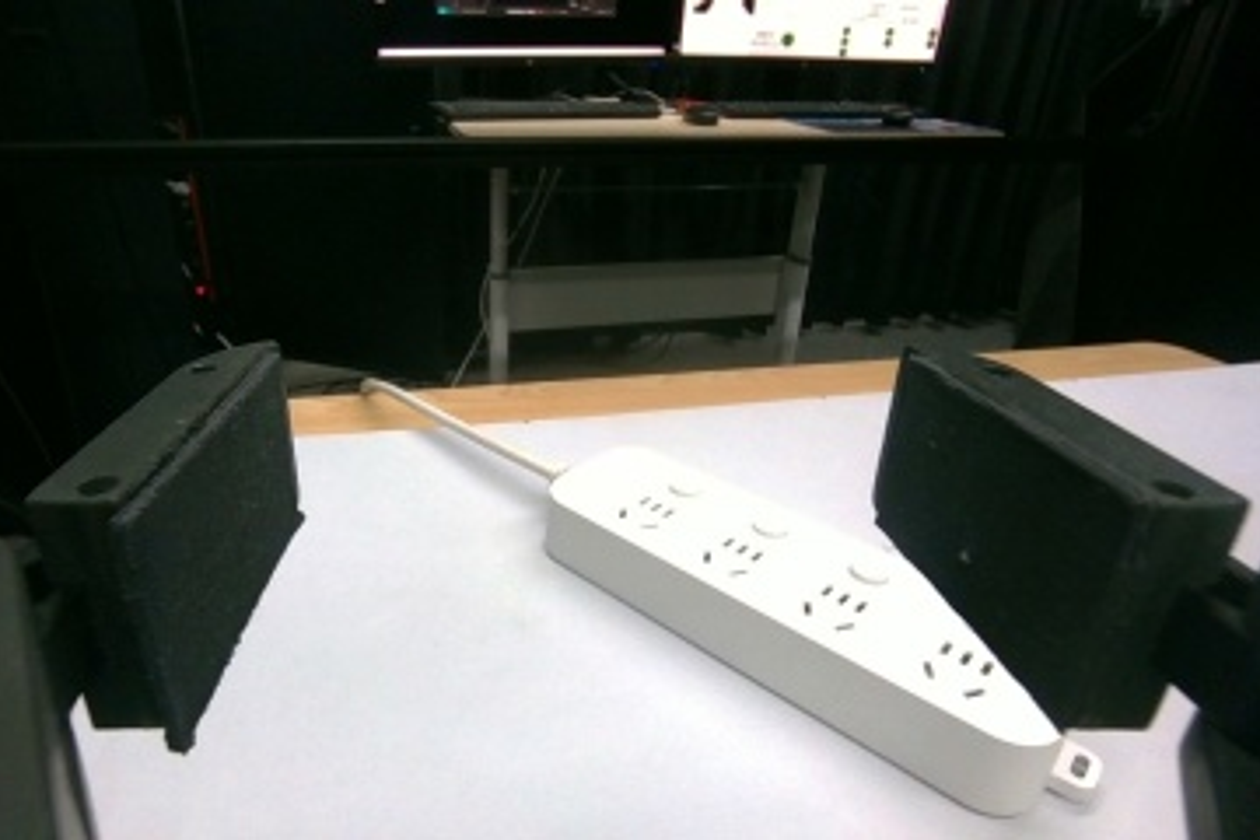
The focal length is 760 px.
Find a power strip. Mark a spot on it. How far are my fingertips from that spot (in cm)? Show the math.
Where the fingertips would meet: pixel (601, 463), depth ≈ 11.2 cm
Power strip: pixel (813, 614), depth ≈ 26.4 cm
Forward = object depth - fingertip depth = 26.4 - 11.2 = 15.2 cm
Right of the fingertips ≈ 8.9 cm
Down from the fingertips ≈ 6.2 cm
Distance = √(forward² + right² + down²) = √(15.2² + 8.9² + 6.2²) = 18.7 cm
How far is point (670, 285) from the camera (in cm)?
201.5
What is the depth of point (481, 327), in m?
2.213
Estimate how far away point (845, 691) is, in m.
0.249
